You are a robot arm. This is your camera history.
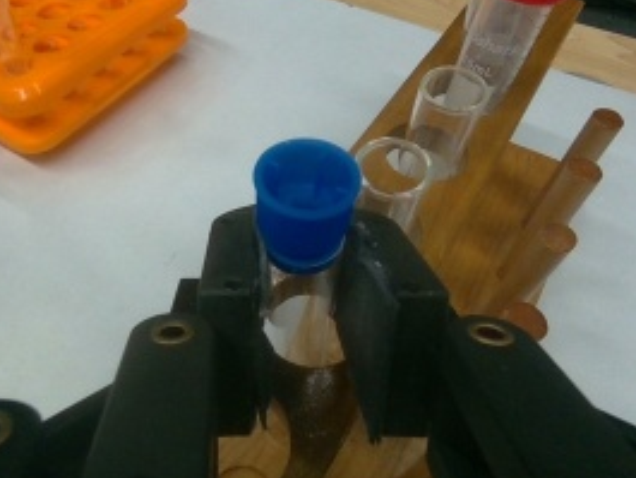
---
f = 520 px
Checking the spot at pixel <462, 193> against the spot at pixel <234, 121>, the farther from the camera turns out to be the spot at pixel <234, 121>.
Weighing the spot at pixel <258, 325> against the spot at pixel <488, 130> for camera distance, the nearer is the spot at pixel <258, 325>.
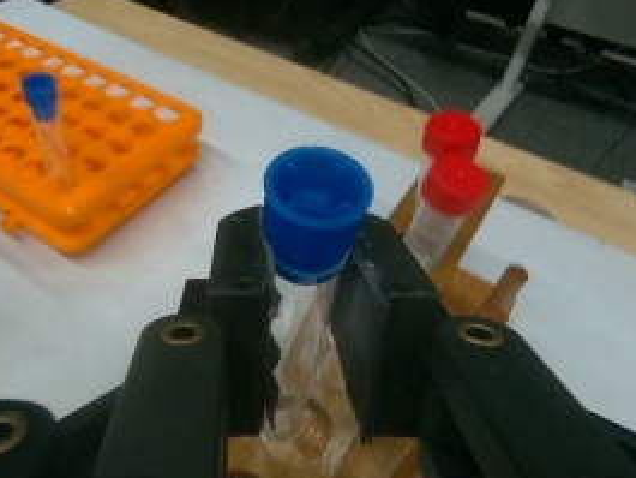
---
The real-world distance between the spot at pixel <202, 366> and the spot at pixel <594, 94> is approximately 197.7 centimetres.
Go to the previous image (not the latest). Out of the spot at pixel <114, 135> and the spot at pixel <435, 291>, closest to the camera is the spot at pixel <435, 291>.
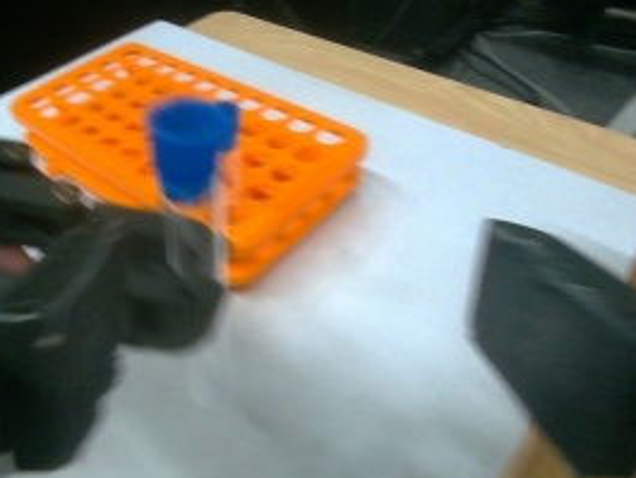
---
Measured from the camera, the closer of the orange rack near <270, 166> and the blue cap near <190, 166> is the blue cap.
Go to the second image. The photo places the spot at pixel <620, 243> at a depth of 40.0 centimetres.
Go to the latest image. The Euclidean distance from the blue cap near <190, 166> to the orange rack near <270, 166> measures 20.2 centimetres.
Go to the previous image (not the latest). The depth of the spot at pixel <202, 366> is 6.3 centimetres.
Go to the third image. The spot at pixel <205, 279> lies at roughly 13.0 centimetres from the camera.
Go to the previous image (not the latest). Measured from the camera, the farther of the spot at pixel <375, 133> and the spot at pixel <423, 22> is the spot at pixel <423, 22>.
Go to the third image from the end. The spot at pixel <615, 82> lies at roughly 34.9 centimetres from the camera.
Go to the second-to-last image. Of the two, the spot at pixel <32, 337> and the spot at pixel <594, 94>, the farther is the spot at pixel <594, 94>.
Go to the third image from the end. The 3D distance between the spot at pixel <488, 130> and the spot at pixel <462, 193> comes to 2.6 centimetres.
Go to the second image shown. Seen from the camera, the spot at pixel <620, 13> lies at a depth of 144.5 centimetres.
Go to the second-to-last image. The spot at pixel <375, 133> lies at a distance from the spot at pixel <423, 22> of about 172.0 centimetres.
